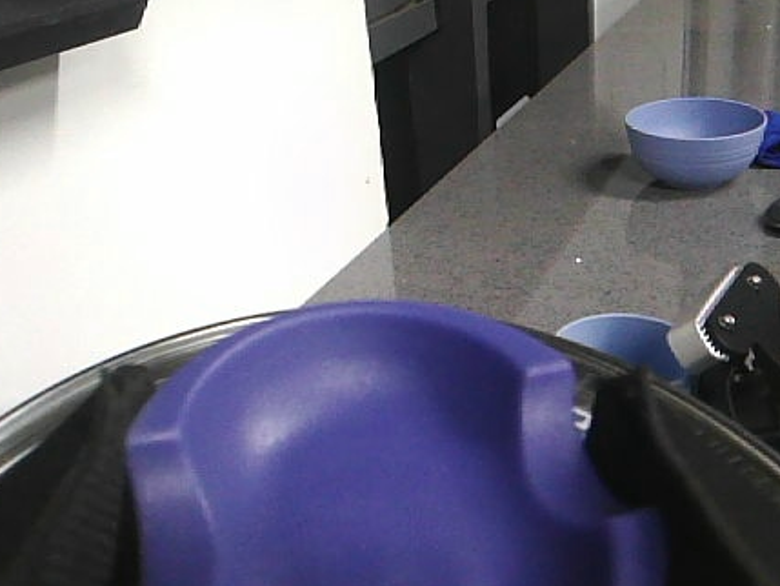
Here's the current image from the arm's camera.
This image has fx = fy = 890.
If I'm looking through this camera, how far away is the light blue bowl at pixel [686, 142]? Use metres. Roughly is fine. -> about 0.90 metres
